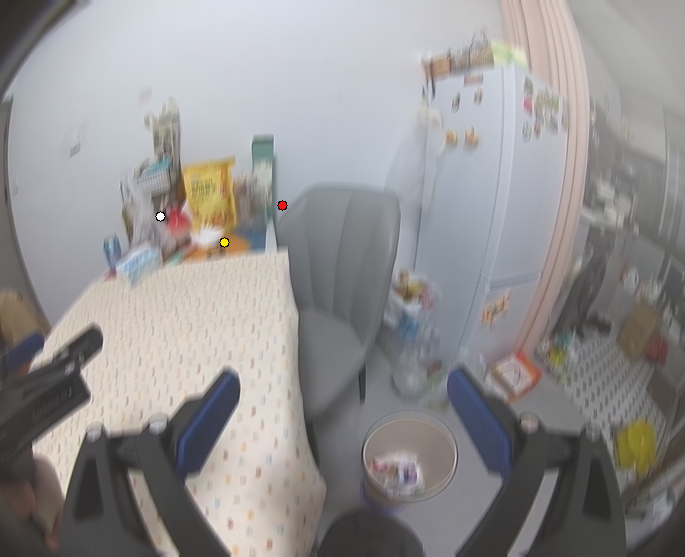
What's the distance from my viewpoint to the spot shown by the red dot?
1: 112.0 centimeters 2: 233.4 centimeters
1: 112.0 centimeters

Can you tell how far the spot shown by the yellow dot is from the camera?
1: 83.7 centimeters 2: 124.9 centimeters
1: 83.7 centimeters

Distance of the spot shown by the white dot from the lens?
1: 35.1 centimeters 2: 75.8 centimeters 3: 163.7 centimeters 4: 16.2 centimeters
2: 75.8 centimeters

